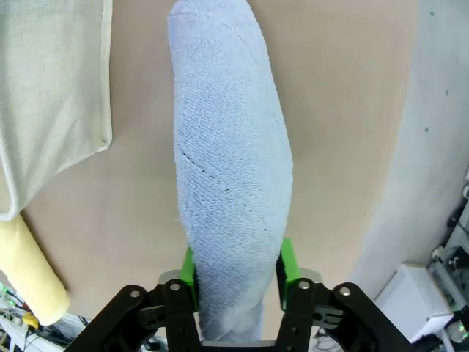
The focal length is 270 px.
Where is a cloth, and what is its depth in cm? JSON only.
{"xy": [233, 154], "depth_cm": 11.9}
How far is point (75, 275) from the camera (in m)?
0.365
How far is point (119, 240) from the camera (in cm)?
31.9
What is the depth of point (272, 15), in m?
0.199
